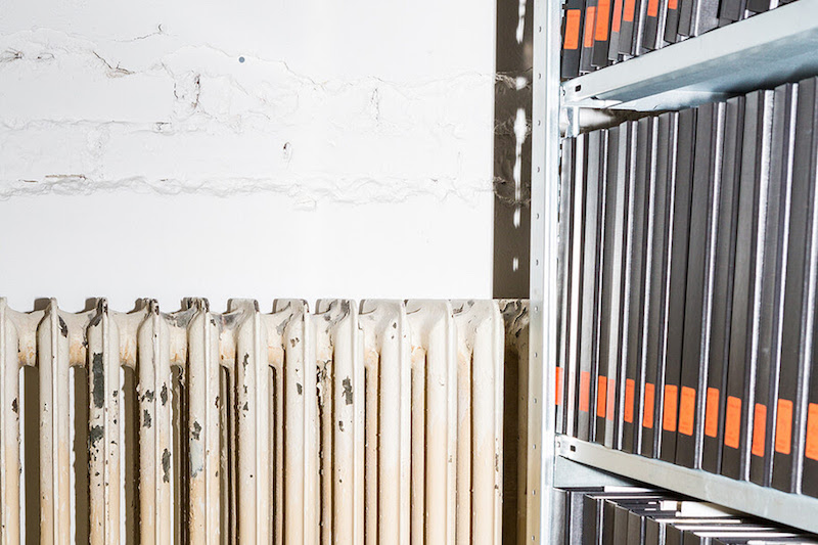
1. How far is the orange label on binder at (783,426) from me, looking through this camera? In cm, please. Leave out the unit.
97.4
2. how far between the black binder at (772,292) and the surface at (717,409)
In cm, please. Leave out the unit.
11.4
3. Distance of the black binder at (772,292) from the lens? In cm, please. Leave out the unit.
98.3
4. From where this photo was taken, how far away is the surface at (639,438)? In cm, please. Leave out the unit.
111.7
